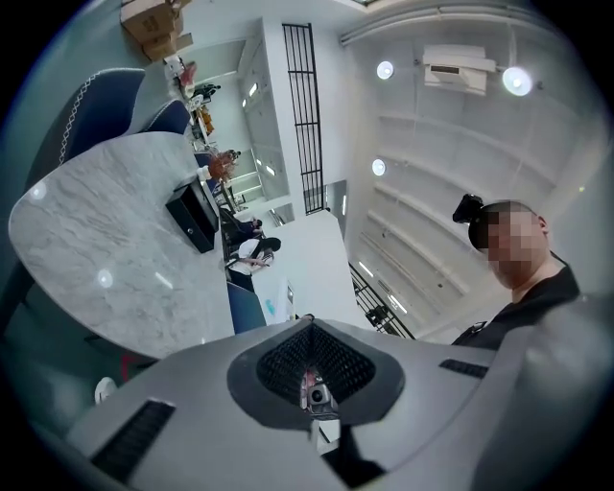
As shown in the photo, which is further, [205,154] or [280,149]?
[280,149]

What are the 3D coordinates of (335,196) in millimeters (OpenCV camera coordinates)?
(1045, -2043, 5550)

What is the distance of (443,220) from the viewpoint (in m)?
3.447

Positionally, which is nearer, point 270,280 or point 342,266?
point 270,280

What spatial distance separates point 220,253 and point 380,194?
6.014 meters

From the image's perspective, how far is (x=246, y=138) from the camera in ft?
14.689

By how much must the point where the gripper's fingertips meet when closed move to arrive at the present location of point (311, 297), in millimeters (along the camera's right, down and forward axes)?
(50, 1243, 3488)

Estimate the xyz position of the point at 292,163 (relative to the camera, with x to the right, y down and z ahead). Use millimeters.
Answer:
(-499, -2480, 3924)

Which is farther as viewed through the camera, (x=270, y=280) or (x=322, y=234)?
(x=322, y=234)

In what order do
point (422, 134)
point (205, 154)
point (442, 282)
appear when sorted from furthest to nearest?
point (442, 282)
point (422, 134)
point (205, 154)

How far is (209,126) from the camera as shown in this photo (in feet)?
11.568

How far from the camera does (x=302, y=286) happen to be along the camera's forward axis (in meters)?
3.704

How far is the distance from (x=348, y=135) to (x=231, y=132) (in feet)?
13.544

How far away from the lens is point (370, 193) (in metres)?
5.586

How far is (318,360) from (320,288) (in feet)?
12.466

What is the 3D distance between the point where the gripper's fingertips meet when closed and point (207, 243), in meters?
0.545

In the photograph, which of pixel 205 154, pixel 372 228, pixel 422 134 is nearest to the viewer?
pixel 205 154

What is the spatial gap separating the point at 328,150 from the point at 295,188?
161.8 cm

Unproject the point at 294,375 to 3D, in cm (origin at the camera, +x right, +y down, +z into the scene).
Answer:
(-1.0, 8.8, 8.0)

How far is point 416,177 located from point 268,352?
5.450 metres

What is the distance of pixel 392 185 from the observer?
14.970ft

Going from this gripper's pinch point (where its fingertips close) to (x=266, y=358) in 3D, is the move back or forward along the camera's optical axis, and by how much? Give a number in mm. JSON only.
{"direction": "back", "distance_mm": 48}

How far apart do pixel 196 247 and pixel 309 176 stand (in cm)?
457.9

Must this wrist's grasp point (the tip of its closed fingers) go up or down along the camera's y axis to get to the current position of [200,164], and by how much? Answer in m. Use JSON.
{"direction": "up", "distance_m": 0.729}

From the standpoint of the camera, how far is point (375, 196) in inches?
214.88

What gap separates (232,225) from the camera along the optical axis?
231.7 centimetres

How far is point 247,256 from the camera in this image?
1.767 m
